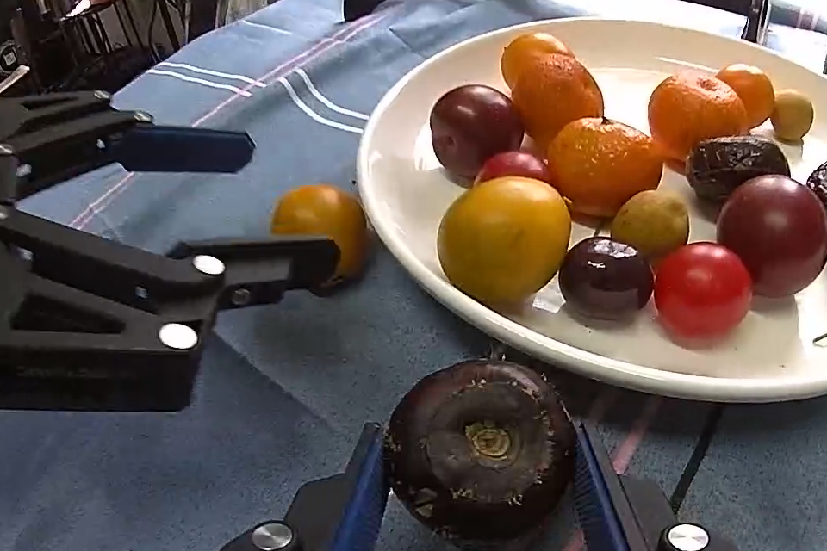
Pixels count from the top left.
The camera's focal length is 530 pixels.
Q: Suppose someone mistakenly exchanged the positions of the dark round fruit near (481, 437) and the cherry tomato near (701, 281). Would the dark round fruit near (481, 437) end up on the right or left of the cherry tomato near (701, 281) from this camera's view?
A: right
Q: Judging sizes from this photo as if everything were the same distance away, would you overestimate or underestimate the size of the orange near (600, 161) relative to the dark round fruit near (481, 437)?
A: underestimate
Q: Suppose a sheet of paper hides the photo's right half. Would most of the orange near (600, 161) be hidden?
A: yes
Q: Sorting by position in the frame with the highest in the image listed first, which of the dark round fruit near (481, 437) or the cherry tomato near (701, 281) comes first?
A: the cherry tomato
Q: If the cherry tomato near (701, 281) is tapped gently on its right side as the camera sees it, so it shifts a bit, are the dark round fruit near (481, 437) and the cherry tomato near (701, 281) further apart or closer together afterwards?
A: closer together
